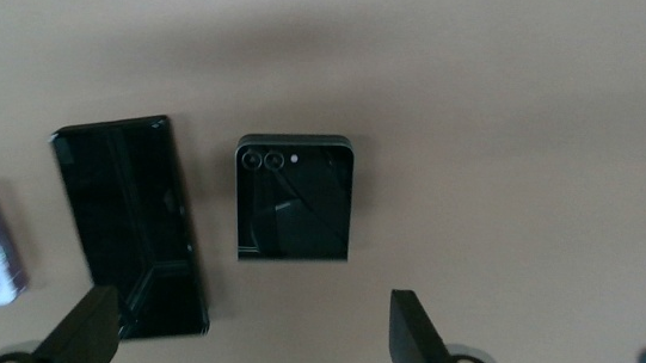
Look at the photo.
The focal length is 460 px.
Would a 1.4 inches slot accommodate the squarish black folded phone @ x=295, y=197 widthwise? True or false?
false
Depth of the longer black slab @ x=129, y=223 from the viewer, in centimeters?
29.4 centimeters
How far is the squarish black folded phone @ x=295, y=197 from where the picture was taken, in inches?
11.1 inches
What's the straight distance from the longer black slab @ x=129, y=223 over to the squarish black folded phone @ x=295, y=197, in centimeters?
10.8 centimeters
